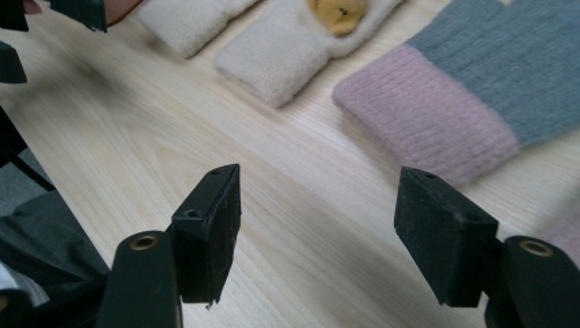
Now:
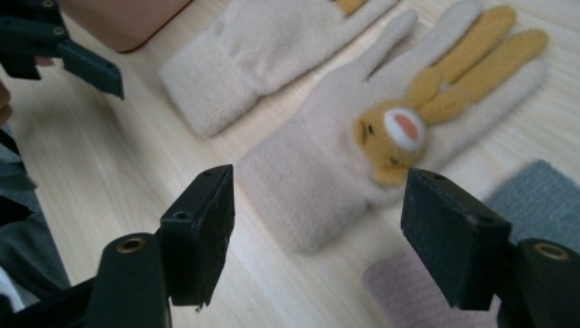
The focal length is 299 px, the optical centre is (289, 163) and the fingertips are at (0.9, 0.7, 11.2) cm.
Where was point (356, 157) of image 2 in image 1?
[313, 28]
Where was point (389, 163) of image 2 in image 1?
[339, 14]
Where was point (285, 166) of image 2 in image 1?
[255, 45]
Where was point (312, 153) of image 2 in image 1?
[277, 33]
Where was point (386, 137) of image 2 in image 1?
out of view
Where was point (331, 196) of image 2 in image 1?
[297, 50]
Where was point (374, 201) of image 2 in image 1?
[334, 51]
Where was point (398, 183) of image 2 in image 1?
[352, 30]
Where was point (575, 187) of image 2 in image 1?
out of view
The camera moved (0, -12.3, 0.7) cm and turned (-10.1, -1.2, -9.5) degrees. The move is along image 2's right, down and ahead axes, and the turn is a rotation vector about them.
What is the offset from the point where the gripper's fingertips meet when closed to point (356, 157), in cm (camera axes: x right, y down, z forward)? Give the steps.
Match in image 1: (313, 28)
Lens distortion: small
Corrected for the turn = (313, 28) rotated by (10.1, 1.2, 9.5) degrees = (351, -35)
Disparity in y = -35 − 157 = -192 px
Pixels from centre = -35 − 163 = -198 px
Depth = (focal length × move down − pixels from centre × move ahead) / disparity = (299 × (-12.3) − (-198) × 0.7) / (-192) = (-3677.7 − (-138.6)) / (-192) = -3539.1 / (-192) = 18.4 cm
Right of the camera = (x − centre x) × depth / focal length = (356 − 289) × 18.4 / 299 = 4.1 cm
Down from the camera = (y − centre y) × depth / focal length = (157 − 163) × 18.4 / 299 = -0.4 cm
Offset = (right, down, depth) − fingertips = (4.1, -0.4, 18.4) − (0.9, 0.7, 11.2) = (3.2, -1.1, 7.2) cm
Between the fingers? no
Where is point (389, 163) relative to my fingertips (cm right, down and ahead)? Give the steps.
Match in image 1: (339, 14)
Lens distortion: small
Corrected for the turn = (339, 14) rotated by (10.1, 1.2, 9.5) degrees = (383, -47)
Disparity in y = -47 − 163 = -210 px
Pixels from centre = -47 − 163 = -210 px
Depth = (focal length × move down − pixels from centre × move ahead) / disparity = (299 × (-12.3) − (-210) × 0.7) / (-210) = (-3677.7 − (-147)) / (-210) = -3530.7 / (-210) = 16.8 cm
Right of the camera = (x − centre x) × depth / focal length = (389 − 289) × 16.8 / 299 = 5.6 cm
Down from the camera = (y − centre y) × depth / focal length = (163 − 163) × 16.8 / 299 = 0.0 cm
Offset = (right, down, depth) − fingertips = (5.6, 0.0, 16.8) − (0.9, 0.7, 11.2) = (4.7, -0.7, 5.6) cm
Between the fingers? no
